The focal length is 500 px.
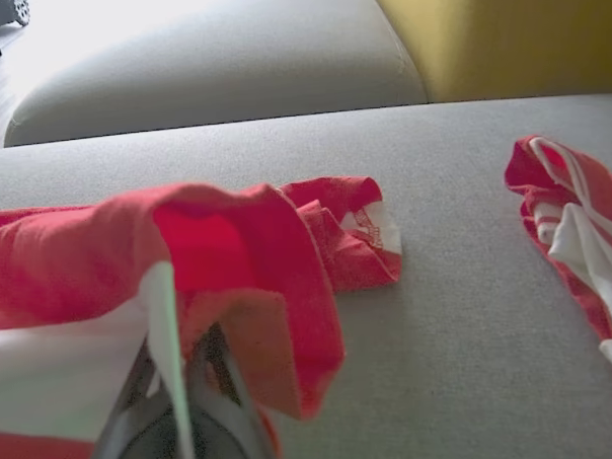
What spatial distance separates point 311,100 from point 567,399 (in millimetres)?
475

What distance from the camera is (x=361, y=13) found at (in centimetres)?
78.1

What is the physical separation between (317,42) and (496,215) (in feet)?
1.441

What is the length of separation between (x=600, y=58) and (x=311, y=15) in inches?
14.51

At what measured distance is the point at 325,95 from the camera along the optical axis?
63.5 cm

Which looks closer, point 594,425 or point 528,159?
point 594,425

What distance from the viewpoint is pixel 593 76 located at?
562 millimetres

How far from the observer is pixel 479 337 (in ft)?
0.805

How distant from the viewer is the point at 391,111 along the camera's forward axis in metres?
0.456

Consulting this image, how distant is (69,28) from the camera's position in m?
2.296

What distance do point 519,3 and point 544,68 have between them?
68 mm

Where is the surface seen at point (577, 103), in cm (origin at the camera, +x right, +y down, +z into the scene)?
(20.4, -9.6, 45.1)

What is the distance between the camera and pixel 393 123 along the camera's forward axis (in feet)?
1.418

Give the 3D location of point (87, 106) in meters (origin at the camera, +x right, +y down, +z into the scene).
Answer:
(-0.280, -0.162, 0.625)

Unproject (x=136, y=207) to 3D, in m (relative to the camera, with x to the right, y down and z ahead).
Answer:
(-0.039, -0.005, 0.115)

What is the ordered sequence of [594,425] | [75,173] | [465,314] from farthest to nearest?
1. [75,173]
2. [465,314]
3. [594,425]

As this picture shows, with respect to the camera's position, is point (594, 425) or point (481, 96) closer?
point (594, 425)

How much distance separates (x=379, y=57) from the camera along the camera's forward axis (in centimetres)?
66.1

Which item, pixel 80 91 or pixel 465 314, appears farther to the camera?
pixel 80 91

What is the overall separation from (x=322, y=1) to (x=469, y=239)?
0.641m

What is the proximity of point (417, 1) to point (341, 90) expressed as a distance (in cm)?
17.0

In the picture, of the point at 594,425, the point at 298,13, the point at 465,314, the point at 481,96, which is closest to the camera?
the point at 594,425

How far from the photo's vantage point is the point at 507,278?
27.6 centimetres
